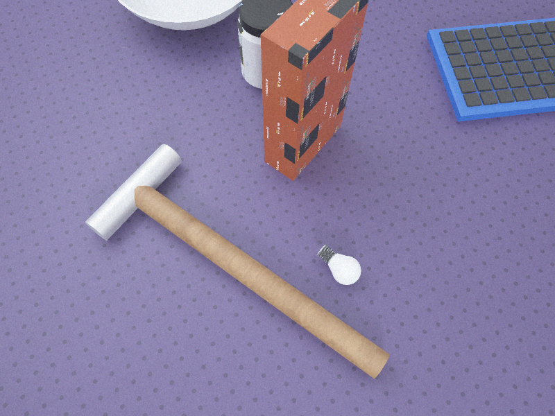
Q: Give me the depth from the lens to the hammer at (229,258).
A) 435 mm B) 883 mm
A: A
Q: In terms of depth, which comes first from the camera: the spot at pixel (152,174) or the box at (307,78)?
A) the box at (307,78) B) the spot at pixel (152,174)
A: A
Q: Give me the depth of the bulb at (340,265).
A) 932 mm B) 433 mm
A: B
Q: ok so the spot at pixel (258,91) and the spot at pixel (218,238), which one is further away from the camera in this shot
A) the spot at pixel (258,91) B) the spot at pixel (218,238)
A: A
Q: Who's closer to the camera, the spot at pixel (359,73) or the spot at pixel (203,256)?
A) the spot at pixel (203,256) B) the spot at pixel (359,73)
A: A
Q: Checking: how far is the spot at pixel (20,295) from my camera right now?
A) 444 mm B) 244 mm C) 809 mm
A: A
